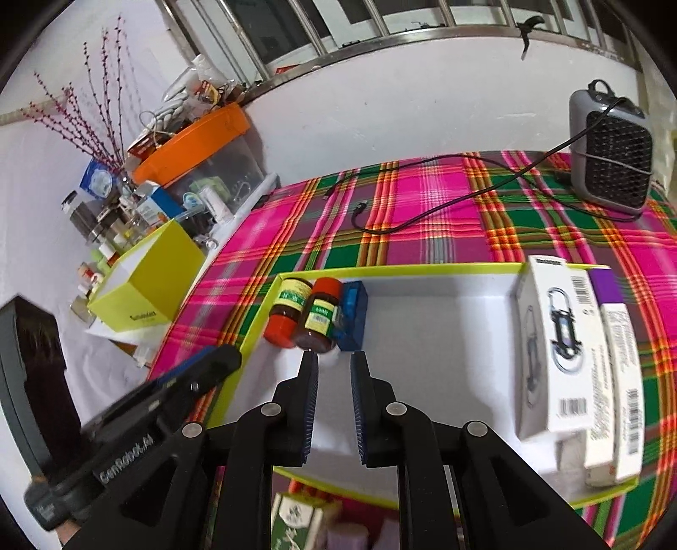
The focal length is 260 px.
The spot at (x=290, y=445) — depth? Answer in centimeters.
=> 6.9 cm.
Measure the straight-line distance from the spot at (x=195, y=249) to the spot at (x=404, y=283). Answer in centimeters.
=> approx 36.8 cm
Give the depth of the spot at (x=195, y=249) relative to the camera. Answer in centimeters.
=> Roughly 40.3 cm.
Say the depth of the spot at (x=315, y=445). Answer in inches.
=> Its depth is about 6.1 in.
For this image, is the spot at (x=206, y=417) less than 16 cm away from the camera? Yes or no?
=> No
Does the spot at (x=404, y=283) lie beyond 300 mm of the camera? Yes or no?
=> No
